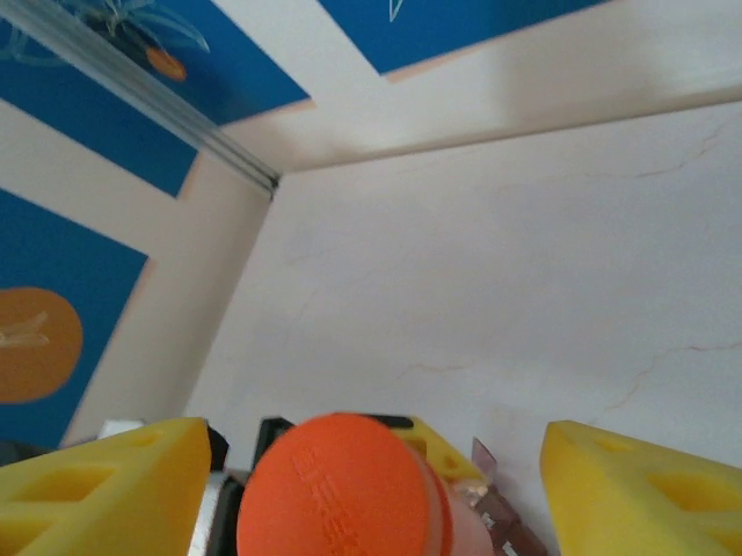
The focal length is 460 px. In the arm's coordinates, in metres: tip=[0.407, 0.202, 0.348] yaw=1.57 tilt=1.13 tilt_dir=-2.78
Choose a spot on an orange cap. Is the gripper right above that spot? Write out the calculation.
Orange cap: pixel (336, 494)
Spot straight below the gripper: (425, 455)
Gap right in the image ~ -0.020 m
Gap up in the image ~ -0.008 m
Image right, in the arm's axes = (cos(yaw), sin(yaw)) = (cos(1.57), sin(1.57)) = (0.001, 1.000)
Image up, in the arm's axes = (-sin(yaw), cos(yaw)) = (-1.000, 0.001)
Move = gap right * image right + gap up * image up = -0.020 * (0.001, 1.000) + (-0.008) * (-1.000, 0.001) = (0.008, -0.020) m
Goal = tip + move = (0.407, 0.202) + (0.008, -0.020) = (0.415, 0.182) m
Length of the move = sqrt(0.008**2 + (-0.020)**2) = 0.022 m
Lined up (within 0.02 m)? 0.022 >= 0.02, so no
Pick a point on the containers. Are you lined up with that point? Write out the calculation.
Containers: pixel (511, 521)
Spot straight below the gripper: (425, 455)
Gap right in the image ~ -0.096 m (measured in the arm's xy plane; from this camera angle, the point appears right of the landing spot)
Gap up in the image ~ 0.000 m
Image right, in the arm's axes = (cos(yaw), sin(yaw)) = (cos(1.57), sin(1.57)) = (0.001, 1.000)
Image up, in the arm's axes = (-sin(yaw), cos(yaw)) = (-1.000, 0.001)
Move = gap right * image right + gap up * image up = -0.096 * (0.001, 1.000) + 0.000 * (-1.000, 0.001) = (0.000, -0.096) m
Goal = tip + move = (0.407, 0.202) + (0.000, -0.096) = (0.407, 0.106) m
Length of the move = sqrt(0.000**2 + (-0.096)**2) = 0.096 m
Lined up (within 0.02 m)? 0.096 >= 0.02, so no
